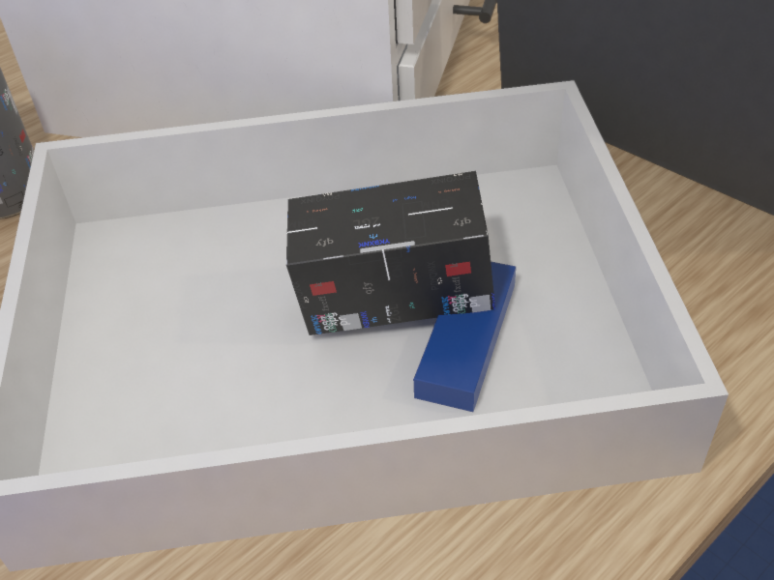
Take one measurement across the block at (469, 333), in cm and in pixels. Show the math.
Actual span ≈ 4.1 cm
Edge pixels: (435, 322), (496, 342)
Span in the image = sqrt((496 - 435)^2 + (342 - 322)^2) = 64 px
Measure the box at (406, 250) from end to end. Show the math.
Actual span ≈ 12.3 cm
Edge pixels: (287, 268), (488, 239)
Span in the image = sqrt((488 - 287)^2 + (268 - 239)^2) = 203 px
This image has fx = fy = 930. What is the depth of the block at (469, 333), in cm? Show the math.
Depth = focal length * actual span / span in the image = 930 * 4.1 / 64 = 59.6 cm
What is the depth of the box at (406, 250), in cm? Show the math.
Depth = focal length * actual span / span in the image = 930 * 12.3 / 203 = 56.3 cm
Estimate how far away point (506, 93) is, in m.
0.689
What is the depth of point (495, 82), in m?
0.831
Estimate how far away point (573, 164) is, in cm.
69.4
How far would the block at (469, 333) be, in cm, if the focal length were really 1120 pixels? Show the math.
Depth = focal length * actual span / span in the image = 1120 * 4.1 / 64 = 71.8 cm
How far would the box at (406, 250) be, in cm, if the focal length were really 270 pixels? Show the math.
Depth = focal length * actual span / span in the image = 270 * 12.3 / 203 = 16.4 cm
